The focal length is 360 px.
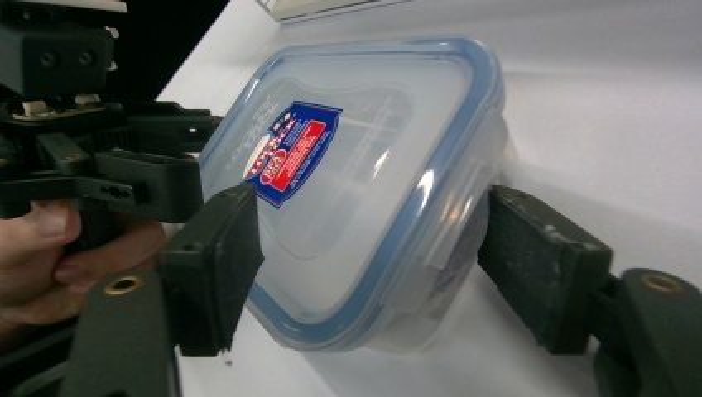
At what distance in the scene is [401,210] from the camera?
8.7 centimetres

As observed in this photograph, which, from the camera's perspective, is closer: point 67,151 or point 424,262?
point 424,262

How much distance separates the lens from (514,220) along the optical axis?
0.080 m

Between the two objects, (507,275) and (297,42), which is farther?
(297,42)

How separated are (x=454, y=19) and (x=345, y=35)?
9.0 centimetres

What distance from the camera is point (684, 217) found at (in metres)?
0.092

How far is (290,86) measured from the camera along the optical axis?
0.145m

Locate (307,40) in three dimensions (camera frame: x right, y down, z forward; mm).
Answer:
(-34, -126, 286)

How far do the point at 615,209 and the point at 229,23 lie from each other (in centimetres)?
48.2

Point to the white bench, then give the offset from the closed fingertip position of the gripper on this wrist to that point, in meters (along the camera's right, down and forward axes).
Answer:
(611, 106), offset (0.076, -0.036, 0.003)

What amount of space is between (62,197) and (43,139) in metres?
0.045

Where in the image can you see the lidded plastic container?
(365,191)

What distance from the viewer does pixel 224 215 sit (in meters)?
0.076

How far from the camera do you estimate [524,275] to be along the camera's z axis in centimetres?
7.8

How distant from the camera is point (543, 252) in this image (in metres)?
0.070

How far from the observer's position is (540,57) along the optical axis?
141mm

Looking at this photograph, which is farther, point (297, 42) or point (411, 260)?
point (297, 42)

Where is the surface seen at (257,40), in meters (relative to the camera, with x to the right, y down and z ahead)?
(-0.094, -0.159, 0.362)
